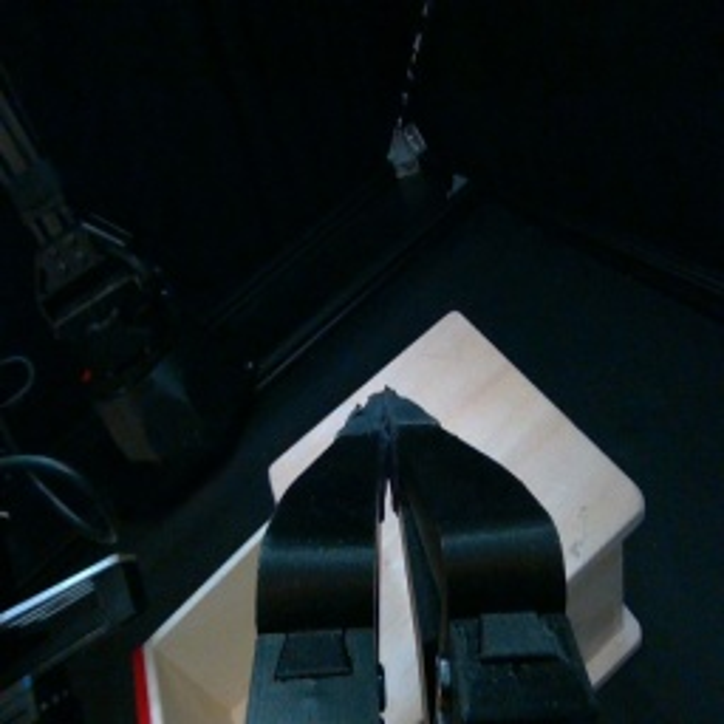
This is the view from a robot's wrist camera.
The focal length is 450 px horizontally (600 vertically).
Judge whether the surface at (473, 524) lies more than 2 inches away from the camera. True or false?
True.
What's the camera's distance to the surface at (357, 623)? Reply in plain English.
That's 2.8 inches.
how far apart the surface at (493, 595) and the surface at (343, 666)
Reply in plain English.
The distance is about 1.0 inches.
